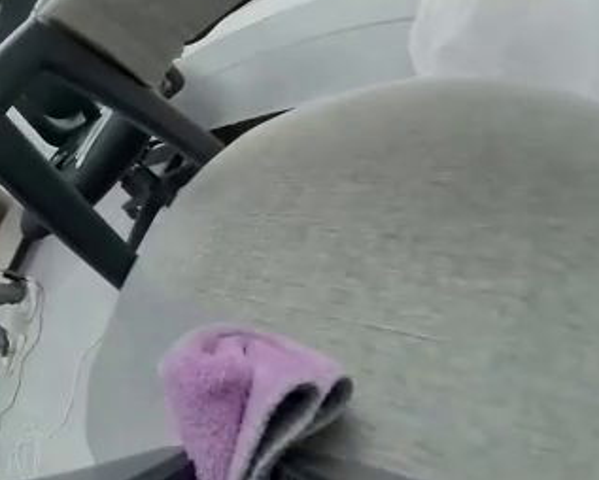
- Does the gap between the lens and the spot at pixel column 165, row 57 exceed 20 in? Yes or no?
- no
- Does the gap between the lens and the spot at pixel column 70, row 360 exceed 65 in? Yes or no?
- no
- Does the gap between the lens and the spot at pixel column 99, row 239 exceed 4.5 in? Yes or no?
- yes
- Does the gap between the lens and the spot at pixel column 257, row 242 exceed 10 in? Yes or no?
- no
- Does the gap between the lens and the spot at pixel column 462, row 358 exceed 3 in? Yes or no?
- yes
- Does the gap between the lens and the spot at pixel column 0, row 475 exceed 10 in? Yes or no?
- yes
